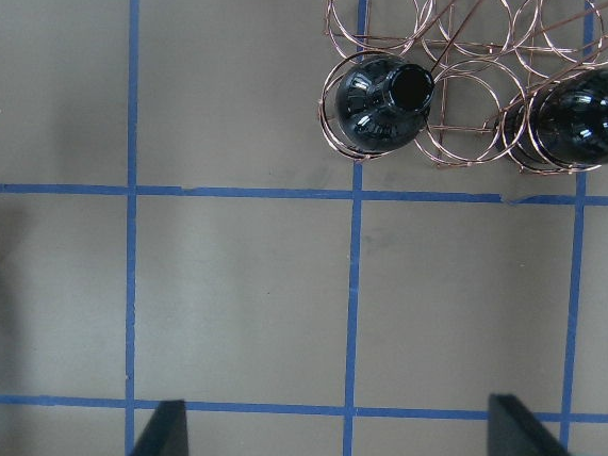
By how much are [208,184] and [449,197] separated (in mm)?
259

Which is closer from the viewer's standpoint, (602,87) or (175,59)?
(602,87)

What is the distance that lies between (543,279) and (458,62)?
0.25 m

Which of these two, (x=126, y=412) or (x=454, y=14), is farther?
(x=126, y=412)

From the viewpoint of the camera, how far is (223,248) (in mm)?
535

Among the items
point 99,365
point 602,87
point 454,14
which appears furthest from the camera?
point 99,365

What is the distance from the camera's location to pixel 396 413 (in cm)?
54.4

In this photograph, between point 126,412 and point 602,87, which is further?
point 126,412

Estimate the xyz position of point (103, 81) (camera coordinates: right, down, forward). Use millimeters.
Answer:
(-214, -157, 523)

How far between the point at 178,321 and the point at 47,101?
0.28 meters

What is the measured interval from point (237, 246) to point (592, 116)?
1.140 feet

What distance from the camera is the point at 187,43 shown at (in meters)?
0.52

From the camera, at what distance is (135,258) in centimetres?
53.7

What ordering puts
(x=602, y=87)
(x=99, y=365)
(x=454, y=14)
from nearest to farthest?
(x=602, y=87)
(x=454, y=14)
(x=99, y=365)

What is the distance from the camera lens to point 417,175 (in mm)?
524

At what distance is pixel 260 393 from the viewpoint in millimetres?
546

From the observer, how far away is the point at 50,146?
530mm

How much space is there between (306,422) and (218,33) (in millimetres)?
432

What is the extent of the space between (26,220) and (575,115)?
0.54 meters

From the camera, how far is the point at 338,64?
51.8cm

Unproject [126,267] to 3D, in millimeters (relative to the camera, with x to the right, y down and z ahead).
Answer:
(-195, 44, 539)

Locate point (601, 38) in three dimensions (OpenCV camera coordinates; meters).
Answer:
(0.302, -0.193, 0.498)

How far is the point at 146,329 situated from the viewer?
0.54 metres
